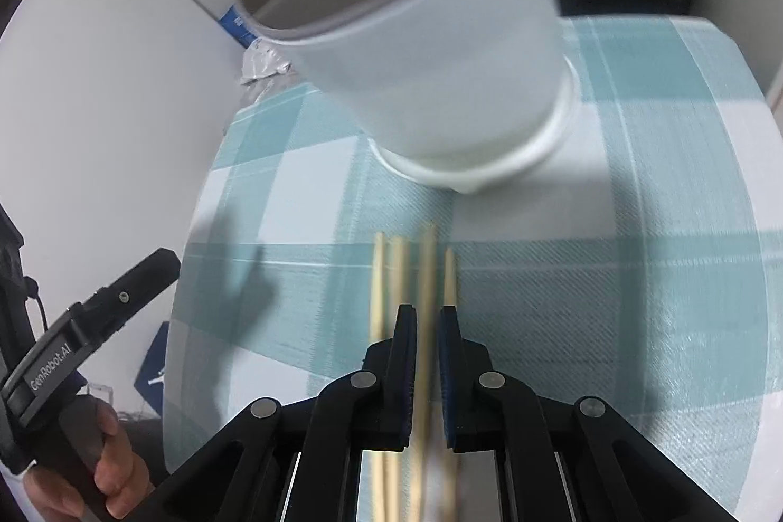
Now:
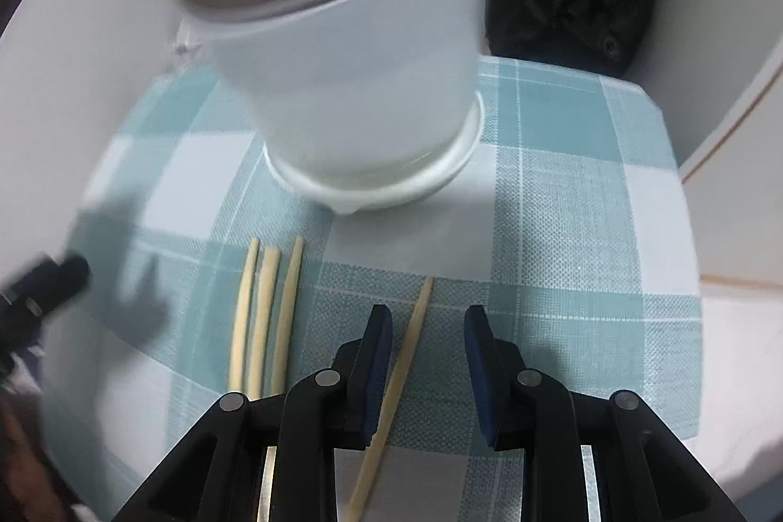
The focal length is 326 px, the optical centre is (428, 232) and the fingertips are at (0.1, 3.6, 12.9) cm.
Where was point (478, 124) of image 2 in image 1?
[573, 85]
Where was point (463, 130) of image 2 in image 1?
[562, 93]
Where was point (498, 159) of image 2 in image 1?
[600, 115]
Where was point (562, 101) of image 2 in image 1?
[642, 49]
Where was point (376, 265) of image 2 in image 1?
[506, 237]
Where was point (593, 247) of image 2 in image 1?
[705, 188]
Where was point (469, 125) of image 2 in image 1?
[566, 88]
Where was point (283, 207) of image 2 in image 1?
[403, 198]
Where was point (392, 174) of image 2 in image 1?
[506, 146]
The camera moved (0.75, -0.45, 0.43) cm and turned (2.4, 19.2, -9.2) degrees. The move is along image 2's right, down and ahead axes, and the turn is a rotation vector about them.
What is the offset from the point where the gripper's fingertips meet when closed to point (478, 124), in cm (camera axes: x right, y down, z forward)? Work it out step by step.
Same point in image 1: (573, 85)
Lens distortion: too large to triangulate
Depth ≈ 15.9 cm
Right of the camera ≈ 2.5 cm
Down from the camera ≈ -5.5 cm
From the fingertips = (right, down, depth) - fingertips = (2.5, -5.5, 15.9) - (0.1, 3.6, 12.9) = (2.4, -9.1, 3.0) cm
Would the fingertips close on that exact spot? no
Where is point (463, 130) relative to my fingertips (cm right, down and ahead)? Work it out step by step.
Same point in image 1: (562, 93)
Lens distortion: too large to triangulate
Depth ≈ 15.0 cm
Right of the camera ≈ 1.7 cm
Down from the camera ≈ -4.9 cm
From the fingertips = (right, down, depth) - fingertips = (1.7, -4.9, 15.0) - (0.1, 3.6, 12.9) = (1.6, -8.5, 2.1) cm
Would the fingertips close on that exact spot? no
